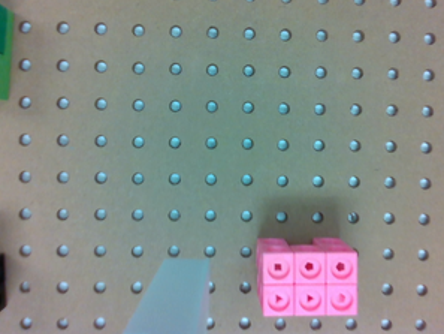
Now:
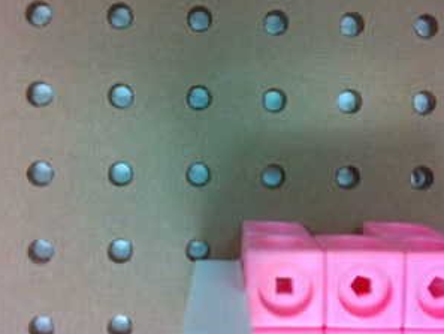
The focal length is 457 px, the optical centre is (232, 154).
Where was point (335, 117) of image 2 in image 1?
[311, 189]
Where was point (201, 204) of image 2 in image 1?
[247, 230]
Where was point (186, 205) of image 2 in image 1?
[240, 231]
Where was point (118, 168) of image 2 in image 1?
[209, 212]
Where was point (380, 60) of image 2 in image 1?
[333, 162]
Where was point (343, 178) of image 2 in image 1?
[315, 218]
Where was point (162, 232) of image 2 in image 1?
[229, 243]
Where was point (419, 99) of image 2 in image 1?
[352, 179]
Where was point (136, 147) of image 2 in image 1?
[217, 203]
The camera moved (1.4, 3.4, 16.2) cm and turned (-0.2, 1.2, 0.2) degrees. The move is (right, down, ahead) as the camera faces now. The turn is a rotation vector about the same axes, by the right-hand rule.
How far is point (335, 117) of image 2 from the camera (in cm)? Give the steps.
In image 1: (311, 189)
Lens distortion: small
With the camera's turn undone = (311, 189) rotated by (0.2, -1.2, -0.2) degrees = (301, 187)
Shift in y = 187 - 117 = 70 px
Pixels from centre = 187 - 154 = 33 px
Depth = (focal length * move down - pixels from centre * move ahead) / shift = (457 * 3.4 - 33 * 16.2) / 70 = (1553.8 - 534.6) / 70 = 1019.2 / 70 = 14.6 cm
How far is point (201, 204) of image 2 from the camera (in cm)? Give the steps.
In image 1: (247, 230)
Lens distortion: small
With the camera's turn undone = (247, 230) rotated by (0.2, -1.2, -0.2) degrees = (238, 228)
Shift in x = 238 - 201 = 37 px
Pixels from centre = 238 - 232 = 6 px
Depth = (focal length * move right - pixels from centre * move ahead) / shift = (457 * 1.4 - 6 * 16.2) / 37 = (639.8 - 97.2) / 37 = 542.6 / 37 = 14.7 cm
